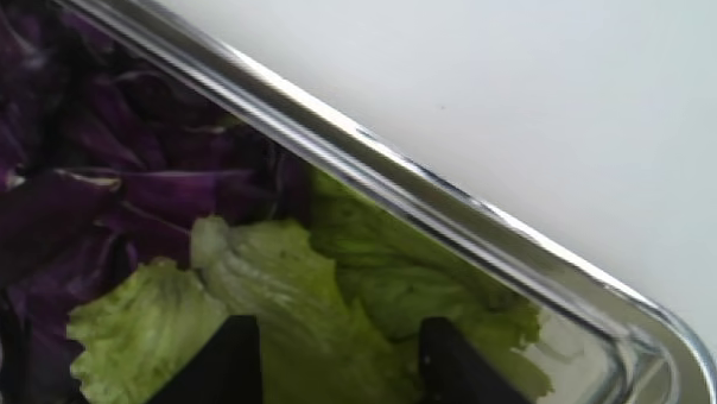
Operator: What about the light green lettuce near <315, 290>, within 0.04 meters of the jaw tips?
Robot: Yes
